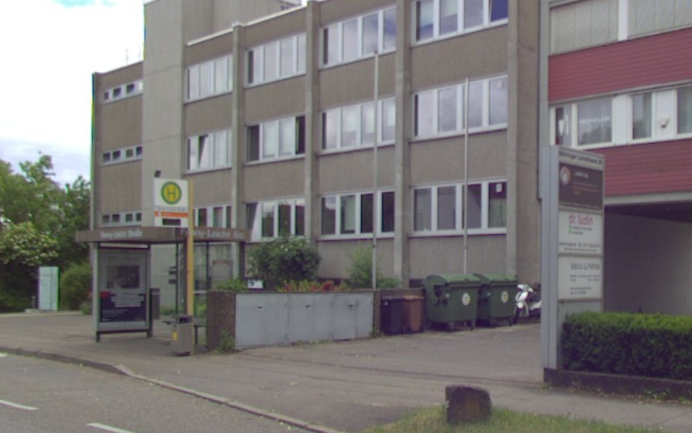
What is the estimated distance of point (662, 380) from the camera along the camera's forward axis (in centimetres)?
932

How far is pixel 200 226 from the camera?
1654 centimetres

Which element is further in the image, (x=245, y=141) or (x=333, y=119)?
(x=245, y=141)

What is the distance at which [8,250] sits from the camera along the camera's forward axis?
41282 mm

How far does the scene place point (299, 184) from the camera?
32560 millimetres

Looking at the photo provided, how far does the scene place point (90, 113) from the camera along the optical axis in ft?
148

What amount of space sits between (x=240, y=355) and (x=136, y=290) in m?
6.23

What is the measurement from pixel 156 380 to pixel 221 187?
80.7ft

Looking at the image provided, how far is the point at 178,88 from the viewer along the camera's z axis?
39.1m

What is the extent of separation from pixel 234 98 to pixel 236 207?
451cm

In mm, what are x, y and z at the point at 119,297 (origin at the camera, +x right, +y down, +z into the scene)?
(-5277, 1896, 19693)

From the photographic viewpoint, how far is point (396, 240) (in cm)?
2787

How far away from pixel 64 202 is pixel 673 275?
32.2m

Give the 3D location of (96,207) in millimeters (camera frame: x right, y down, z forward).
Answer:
(-13154, -421, 44839)

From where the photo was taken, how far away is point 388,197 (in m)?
34.6

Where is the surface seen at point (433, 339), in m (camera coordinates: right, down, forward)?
(1.83, 2.48, 16.46)

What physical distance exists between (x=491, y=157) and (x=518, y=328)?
26.4 ft

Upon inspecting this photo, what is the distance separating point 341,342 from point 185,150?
24429 millimetres

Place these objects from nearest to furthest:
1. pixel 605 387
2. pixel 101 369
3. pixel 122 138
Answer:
pixel 605 387, pixel 101 369, pixel 122 138

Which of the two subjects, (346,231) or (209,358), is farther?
(346,231)

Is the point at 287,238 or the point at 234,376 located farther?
the point at 287,238

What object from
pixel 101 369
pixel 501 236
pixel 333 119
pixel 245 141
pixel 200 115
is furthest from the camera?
pixel 200 115

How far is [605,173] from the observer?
11447mm
